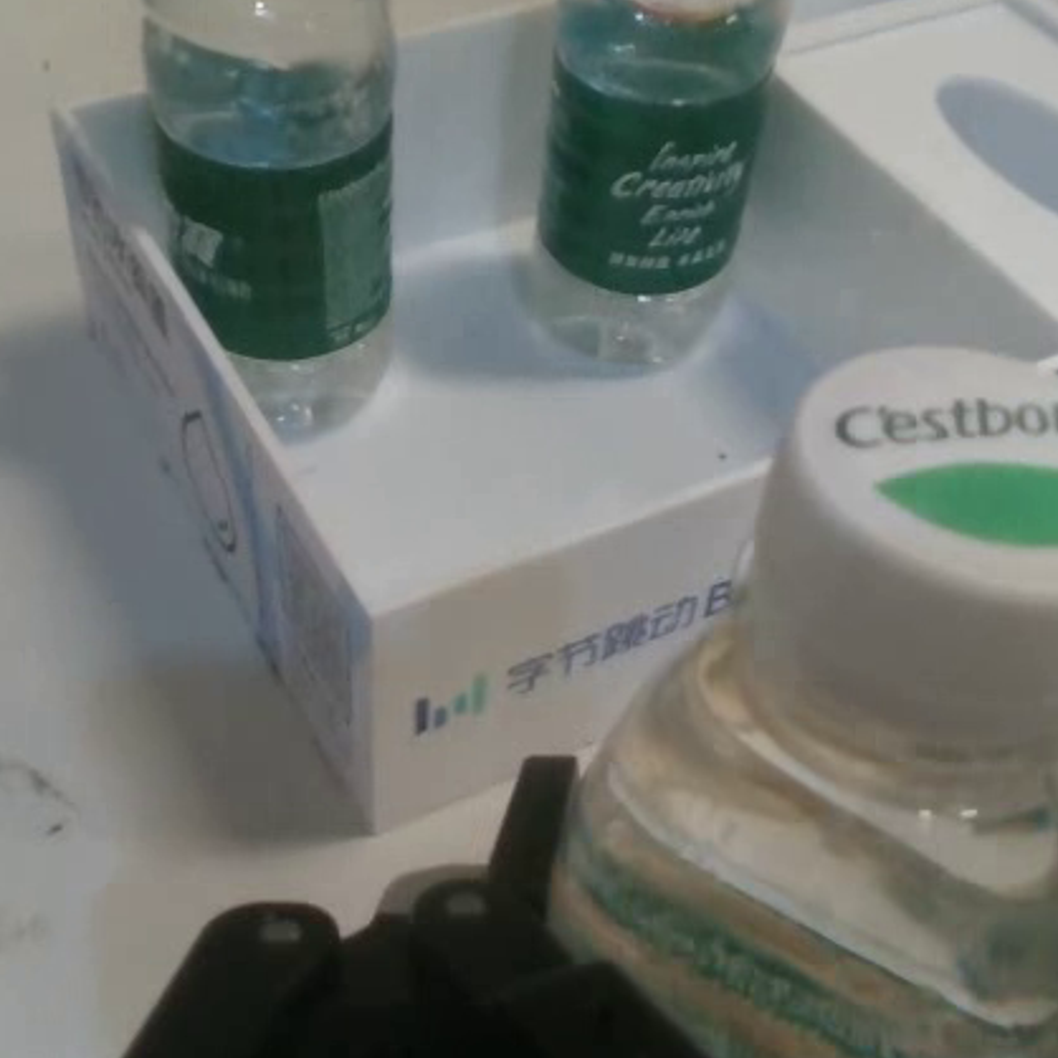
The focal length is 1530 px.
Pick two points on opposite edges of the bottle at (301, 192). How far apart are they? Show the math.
True size ≈ 5.6 cm
Edges: (165, 192), (391, 192)
Size in pixels = 391 - 165 = 226 px
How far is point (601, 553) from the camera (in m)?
0.32
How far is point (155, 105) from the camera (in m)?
0.37
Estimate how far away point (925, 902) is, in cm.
13.9
